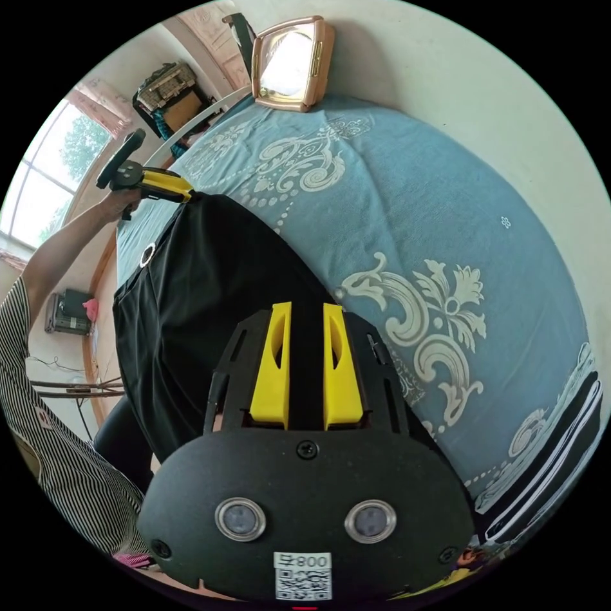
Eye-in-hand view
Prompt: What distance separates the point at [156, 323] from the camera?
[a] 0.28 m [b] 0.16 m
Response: [a]

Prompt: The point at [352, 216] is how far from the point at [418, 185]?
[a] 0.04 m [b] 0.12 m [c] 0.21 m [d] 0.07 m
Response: [b]

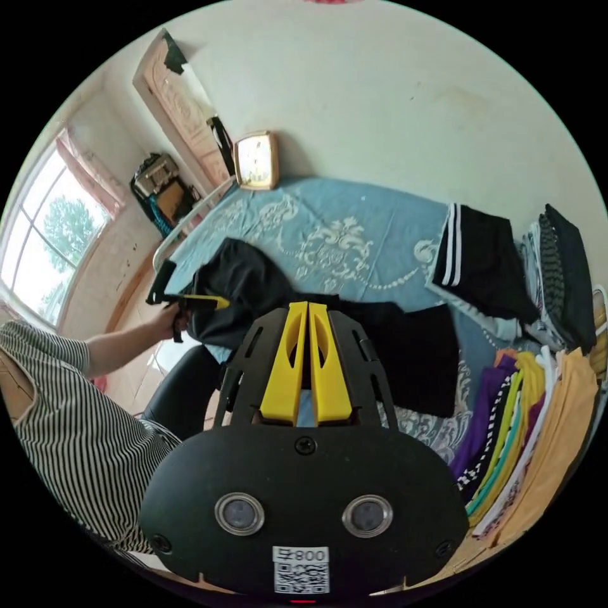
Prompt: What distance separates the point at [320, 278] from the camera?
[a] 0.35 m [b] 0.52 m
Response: [b]

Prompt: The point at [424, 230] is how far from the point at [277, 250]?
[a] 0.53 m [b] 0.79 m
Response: [a]

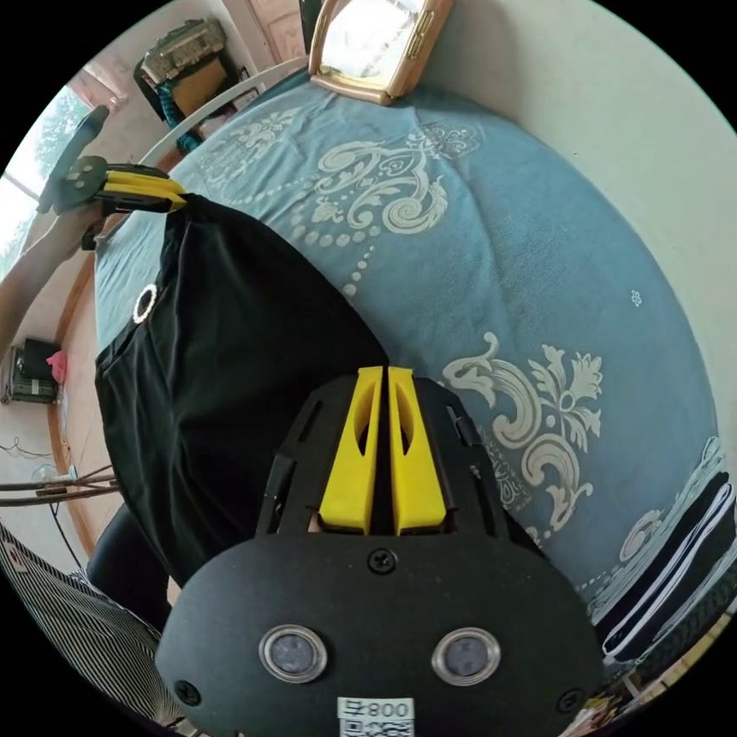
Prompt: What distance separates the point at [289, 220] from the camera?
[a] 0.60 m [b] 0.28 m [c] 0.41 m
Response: [b]

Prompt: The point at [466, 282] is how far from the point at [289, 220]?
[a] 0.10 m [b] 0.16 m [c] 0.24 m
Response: [c]

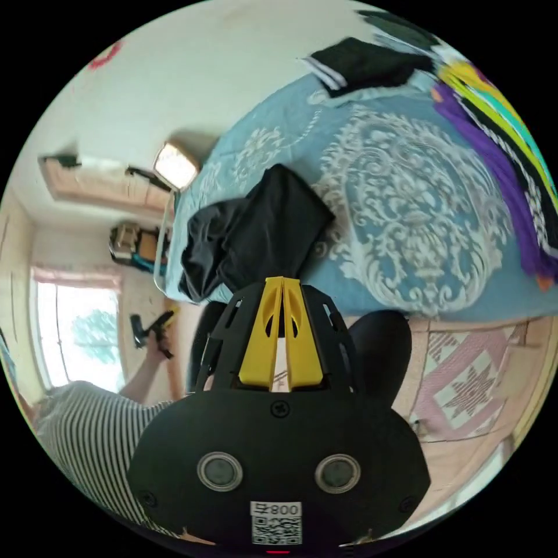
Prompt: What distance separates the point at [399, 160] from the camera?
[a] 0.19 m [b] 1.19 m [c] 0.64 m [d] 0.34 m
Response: [a]

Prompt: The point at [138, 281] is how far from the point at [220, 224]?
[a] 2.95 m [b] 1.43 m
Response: [a]

